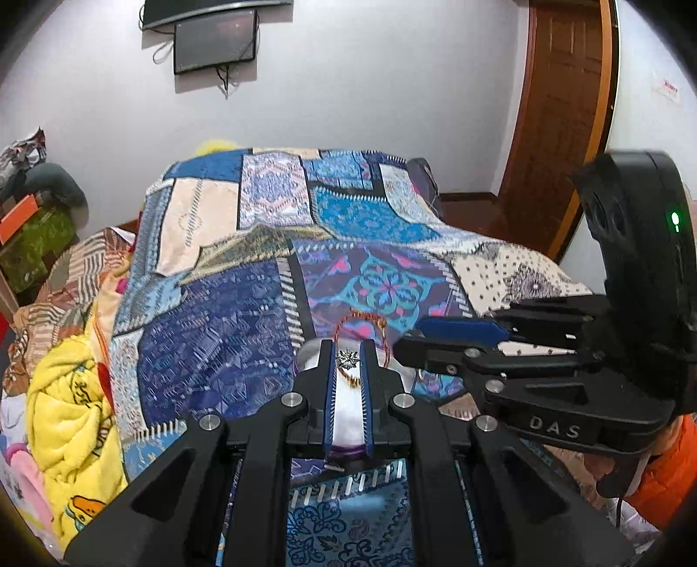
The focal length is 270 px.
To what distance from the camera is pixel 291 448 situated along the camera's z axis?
65 mm

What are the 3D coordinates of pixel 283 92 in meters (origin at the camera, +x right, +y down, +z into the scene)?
(-0.336, -0.956, 1.082)

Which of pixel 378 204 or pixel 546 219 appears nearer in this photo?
pixel 378 204

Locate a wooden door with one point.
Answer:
(562, 109)

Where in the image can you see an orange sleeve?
[667, 480]

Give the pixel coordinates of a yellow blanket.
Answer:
(65,393)

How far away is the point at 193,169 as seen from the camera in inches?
21.93

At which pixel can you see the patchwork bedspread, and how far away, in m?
(218, 349), 0.222 m

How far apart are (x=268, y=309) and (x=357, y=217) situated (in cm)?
41.0

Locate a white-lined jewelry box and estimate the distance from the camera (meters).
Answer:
(349,419), 0.180 meters

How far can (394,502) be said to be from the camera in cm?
14.0

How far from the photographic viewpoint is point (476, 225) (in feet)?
5.74

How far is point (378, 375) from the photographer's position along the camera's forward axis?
0.307 feet

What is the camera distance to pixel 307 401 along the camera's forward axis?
0.08 m

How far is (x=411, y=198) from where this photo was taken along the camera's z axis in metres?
0.76

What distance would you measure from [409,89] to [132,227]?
1.57 meters

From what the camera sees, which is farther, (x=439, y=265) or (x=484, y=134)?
(x=484, y=134)

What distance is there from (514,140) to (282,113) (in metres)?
1.75

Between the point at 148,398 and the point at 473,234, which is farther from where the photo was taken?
the point at 473,234

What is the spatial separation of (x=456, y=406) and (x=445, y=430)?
18.4 centimetres

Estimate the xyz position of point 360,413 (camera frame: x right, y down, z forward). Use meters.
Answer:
(0.007, 0.099, 0.184)

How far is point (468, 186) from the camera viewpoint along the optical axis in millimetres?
1949
